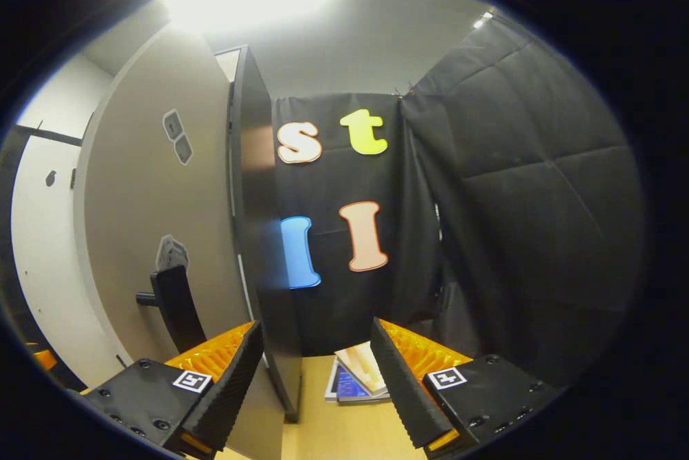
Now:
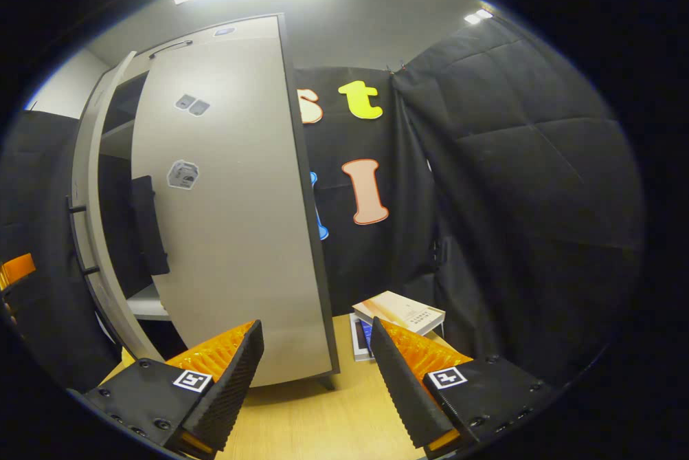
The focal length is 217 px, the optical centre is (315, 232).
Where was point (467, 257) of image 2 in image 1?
[468, 307]
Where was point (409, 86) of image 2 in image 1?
[416, 113]
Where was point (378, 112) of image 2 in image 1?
[382, 146]
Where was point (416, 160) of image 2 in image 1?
[422, 200]
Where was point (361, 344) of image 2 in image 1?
[333, 389]
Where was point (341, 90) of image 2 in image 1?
[342, 121]
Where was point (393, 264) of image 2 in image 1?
[391, 310]
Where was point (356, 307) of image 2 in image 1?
[337, 353]
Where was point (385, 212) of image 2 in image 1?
[384, 258]
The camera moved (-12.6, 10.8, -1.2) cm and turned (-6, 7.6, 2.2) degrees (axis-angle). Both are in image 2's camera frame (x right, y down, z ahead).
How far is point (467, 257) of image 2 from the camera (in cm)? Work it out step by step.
Match in image 1: (468, 307)
Lens distortion: too large to triangulate
Depth ≈ 70.8 cm
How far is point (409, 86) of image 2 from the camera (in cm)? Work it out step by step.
Match in image 1: (416, 113)
Lens distortion: too large to triangulate
Depth ≈ 73.7 cm
